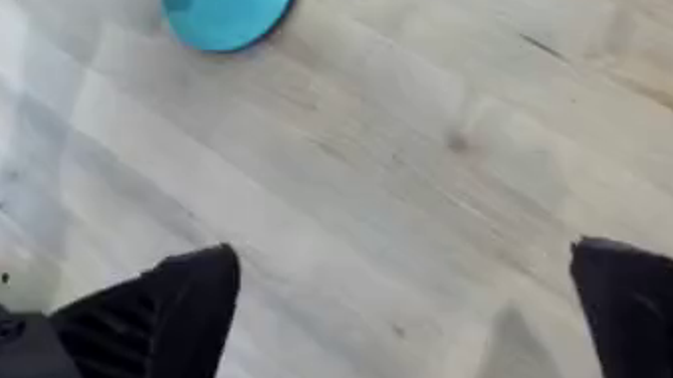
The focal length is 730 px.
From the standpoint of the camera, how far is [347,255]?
50.1 cm

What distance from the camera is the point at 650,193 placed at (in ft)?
1.42

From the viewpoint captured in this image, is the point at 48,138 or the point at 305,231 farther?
the point at 48,138

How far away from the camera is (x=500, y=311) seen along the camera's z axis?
1.495 ft

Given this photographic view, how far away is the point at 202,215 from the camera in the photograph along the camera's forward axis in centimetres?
55.0

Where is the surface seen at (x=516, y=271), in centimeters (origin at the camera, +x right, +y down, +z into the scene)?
(11.5, 5.3, 45.6)

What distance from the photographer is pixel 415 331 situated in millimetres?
475

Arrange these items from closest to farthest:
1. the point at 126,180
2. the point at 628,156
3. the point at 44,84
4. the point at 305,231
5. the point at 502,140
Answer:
1. the point at 628,156
2. the point at 502,140
3. the point at 305,231
4. the point at 126,180
5. the point at 44,84

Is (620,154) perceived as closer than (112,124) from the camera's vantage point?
Yes

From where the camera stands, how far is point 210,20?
0.57m

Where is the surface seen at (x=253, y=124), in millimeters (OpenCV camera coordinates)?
(-60, -48, 546)

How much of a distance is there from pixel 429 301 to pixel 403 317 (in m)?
0.02

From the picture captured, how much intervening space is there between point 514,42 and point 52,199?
381 millimetres

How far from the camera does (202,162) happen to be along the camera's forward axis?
55.8 cm

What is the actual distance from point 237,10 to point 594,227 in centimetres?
30.7

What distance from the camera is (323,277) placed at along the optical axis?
1.657 feet

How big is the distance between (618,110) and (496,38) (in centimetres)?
9.5

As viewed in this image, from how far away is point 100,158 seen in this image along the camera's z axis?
59.3 centimetres

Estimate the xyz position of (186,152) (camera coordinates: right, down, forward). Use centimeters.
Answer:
(-11.2, -2.8, 56.4)

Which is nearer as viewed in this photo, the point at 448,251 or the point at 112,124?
the point at 448,251

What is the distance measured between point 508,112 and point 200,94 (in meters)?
0.24

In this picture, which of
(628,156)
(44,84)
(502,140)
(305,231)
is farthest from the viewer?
(44,84)

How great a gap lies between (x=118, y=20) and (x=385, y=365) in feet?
1.15
